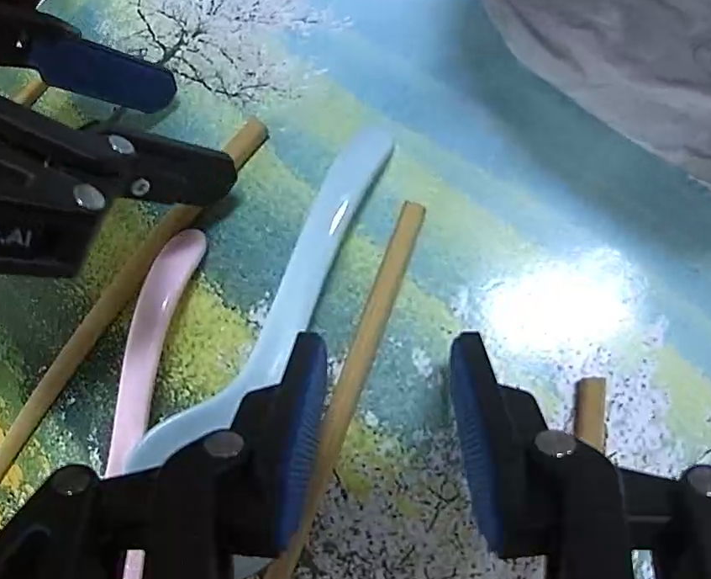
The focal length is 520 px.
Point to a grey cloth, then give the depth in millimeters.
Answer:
(674, 64), 99 millimeters

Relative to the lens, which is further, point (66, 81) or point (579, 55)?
point (66, 81)

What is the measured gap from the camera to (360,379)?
150mm

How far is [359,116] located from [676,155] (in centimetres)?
10.6

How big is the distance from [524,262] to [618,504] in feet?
0.309

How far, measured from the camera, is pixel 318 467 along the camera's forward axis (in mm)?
147

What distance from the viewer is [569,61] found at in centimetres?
12.1

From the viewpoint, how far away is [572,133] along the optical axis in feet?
0.507

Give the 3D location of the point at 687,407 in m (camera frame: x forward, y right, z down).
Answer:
(0.129, 0.097, 0.039)

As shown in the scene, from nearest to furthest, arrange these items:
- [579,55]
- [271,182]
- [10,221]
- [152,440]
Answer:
1. [10,221]
2. [579,55]
3. [152,440]
4. [271,182]

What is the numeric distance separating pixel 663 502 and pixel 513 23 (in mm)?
131

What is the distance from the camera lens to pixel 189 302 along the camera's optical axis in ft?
0.544

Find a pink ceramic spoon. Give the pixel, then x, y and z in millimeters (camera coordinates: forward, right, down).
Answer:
[153, 316], at (152, -63, 10)

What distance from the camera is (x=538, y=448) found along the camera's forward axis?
7.9 cm

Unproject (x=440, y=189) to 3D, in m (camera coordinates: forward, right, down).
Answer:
(0.159, 0.027, -0.031)

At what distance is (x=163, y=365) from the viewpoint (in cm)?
16.3

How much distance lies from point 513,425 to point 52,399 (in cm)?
16.2

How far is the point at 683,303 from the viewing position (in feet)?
0.445

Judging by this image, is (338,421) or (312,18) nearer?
(338,421)

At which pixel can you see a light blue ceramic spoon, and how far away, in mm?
(304,266), 146 mm
